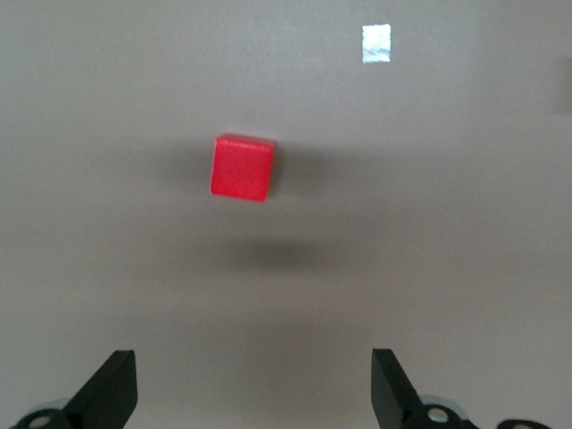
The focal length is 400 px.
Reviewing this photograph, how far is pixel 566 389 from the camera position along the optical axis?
16.92 inches

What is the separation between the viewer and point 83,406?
0.373 ft

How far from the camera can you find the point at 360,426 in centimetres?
44.8

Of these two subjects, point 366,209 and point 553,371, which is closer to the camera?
point 366,209

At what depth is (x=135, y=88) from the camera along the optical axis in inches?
14.04

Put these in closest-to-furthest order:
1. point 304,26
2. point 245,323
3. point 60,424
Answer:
1. point 60,424
2. point 304,26
3. point 245,323

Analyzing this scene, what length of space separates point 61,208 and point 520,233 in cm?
44.8

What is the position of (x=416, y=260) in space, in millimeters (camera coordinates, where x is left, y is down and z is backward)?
(-128, 45, -395)

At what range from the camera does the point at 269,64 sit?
350 mm

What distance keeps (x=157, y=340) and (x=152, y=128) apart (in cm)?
22.3

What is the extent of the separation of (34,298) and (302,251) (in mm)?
287

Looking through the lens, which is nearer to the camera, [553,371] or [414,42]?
[414,42]

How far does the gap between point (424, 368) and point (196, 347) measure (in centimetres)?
24.3

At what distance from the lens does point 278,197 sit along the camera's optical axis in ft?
1.252

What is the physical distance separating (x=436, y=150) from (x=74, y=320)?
405 mm

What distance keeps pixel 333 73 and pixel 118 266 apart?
28.2 cm

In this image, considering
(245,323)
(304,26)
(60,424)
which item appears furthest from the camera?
(245,323)

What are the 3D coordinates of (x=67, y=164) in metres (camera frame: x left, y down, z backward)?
(0.209, -0.048, -0.376)

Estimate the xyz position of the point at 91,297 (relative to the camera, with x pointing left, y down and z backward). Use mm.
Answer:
(204, 87, -413)

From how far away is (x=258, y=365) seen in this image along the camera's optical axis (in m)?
0.430

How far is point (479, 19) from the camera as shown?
0.336 metres

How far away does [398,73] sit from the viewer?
349mm

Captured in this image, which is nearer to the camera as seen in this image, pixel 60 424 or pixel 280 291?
pixel 60 424
